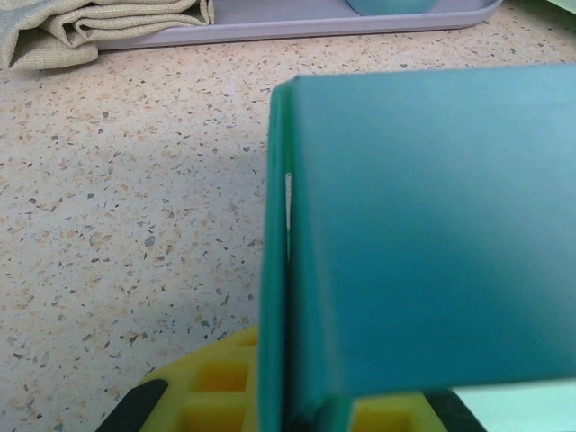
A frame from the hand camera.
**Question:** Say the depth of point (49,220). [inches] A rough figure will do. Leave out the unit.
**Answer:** 6

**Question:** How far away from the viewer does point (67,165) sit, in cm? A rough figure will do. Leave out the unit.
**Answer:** 17

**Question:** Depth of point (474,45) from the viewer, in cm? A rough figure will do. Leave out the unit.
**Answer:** 22

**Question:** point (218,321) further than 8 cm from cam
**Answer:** yes

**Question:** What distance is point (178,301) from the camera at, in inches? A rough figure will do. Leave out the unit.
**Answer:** 5

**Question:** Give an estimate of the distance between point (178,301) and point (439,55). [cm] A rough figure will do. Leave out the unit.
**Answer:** 20

